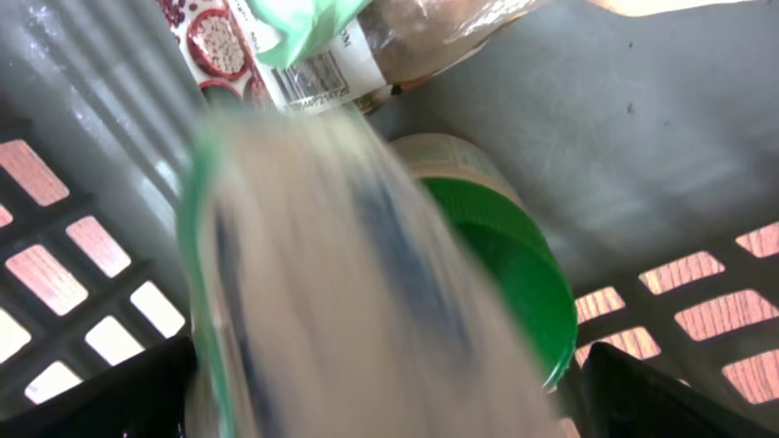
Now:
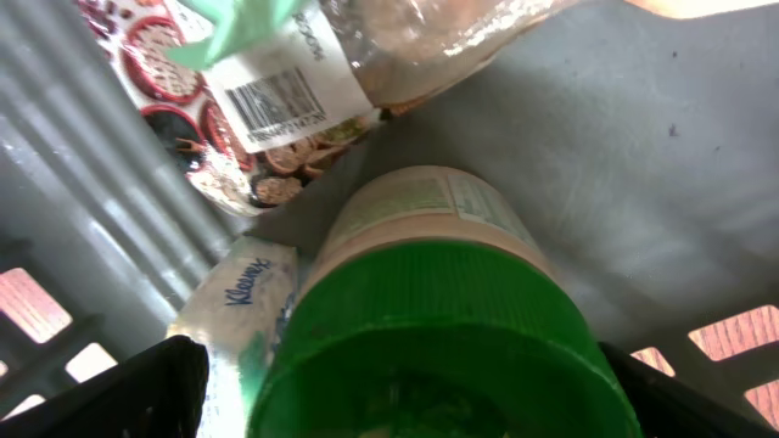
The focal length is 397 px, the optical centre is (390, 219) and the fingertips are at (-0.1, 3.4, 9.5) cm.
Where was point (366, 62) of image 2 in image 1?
[383, 48]
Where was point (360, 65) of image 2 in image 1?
[378, 50]
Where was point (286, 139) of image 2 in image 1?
[316, 109]
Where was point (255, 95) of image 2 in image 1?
[294, 73]
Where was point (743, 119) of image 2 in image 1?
[686, 100]
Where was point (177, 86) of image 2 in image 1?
[228, 66]
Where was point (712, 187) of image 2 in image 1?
[663, 156]
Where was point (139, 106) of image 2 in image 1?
[198, 81]
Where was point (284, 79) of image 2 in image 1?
[319, 60]
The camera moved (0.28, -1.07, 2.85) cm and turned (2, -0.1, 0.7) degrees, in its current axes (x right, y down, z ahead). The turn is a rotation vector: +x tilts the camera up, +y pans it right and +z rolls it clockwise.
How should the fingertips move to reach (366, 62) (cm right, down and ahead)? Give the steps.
Match in image 1: (383, 48)
Lens distortion: small
Corrected for the turn = (383, 48) rotated by (-2, 0.1, -0.7) degrees = (382, 64)
Disparity in x = 382 − 366 = 16 px
Pixels from centre = 382 − 390 = -8 px
Depth = (focal length × move right − pixels from centre × move ahead) / disparity = (397 × 0.28 − (-8) × 2.85) / 16 = (111.16 − (-22.8)) / 16 = 133.96 / 16 = 8.4 cm
Right of the camera = (x − centre x) × depth / focal length = (366 − 390) × 8.4 / 397 = -0.5 cm
Down from the camera = (y − centre y) × depth / focal length = (62 − 219) × 8.4 / 397 = -3.3 cm
From the fingertips = (right, down, depth) − fingertips = (-0.5, -3.3, 8.4) − (-0.1, 3.4, 9.5) = (-0.4, -6.7, -1.1) cm
Is that point where the fingertips would close? no
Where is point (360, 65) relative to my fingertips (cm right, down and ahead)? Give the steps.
Match in image 1: (378, 50)
Lens distortion: small, but there's too little parallax to triangulate reliably
Depth by eye ≈ 8.8 cm
Right of the camera = (x − centre x) × depth / focal length = (360 − 390) × 8.8 / 397 = -0.7 cm
Down from the camera = (y − centre y) × depth / focal length = (65 − 219) × 8.8 / 397 = -3.4 cm
From the fingertips = (right, down, depth) − fingertips = (-0.7, -3.4, 8.8) − (-0.1, 3.4, 9.5) = (-0.6, -6.8, -0.7) cm
Is that point where the fingertips would close? no
